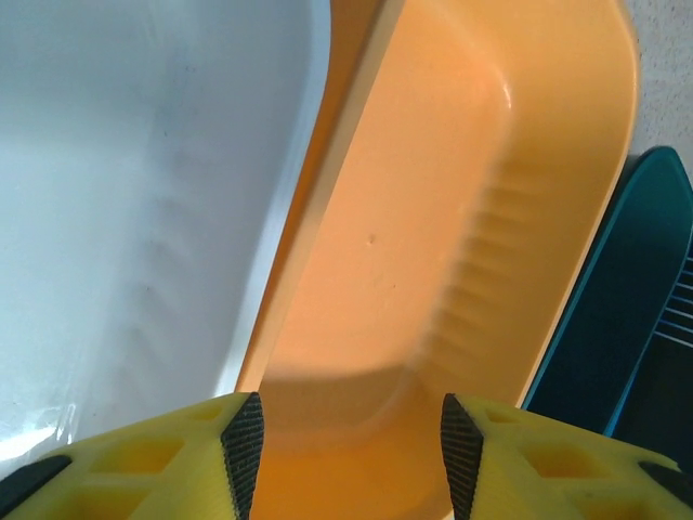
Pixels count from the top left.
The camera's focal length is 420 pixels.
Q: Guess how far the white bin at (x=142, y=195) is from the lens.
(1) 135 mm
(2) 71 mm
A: 1
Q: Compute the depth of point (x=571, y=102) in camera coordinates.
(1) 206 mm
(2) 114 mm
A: 1
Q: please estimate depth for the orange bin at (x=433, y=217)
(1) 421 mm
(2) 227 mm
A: 2
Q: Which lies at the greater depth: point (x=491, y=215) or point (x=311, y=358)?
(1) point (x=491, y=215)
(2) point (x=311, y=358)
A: 1
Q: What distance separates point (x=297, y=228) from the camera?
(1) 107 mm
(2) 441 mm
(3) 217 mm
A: 1
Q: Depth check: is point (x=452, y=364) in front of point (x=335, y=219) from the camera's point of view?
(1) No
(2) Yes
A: 1
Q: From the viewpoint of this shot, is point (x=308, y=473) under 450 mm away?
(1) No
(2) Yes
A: 2
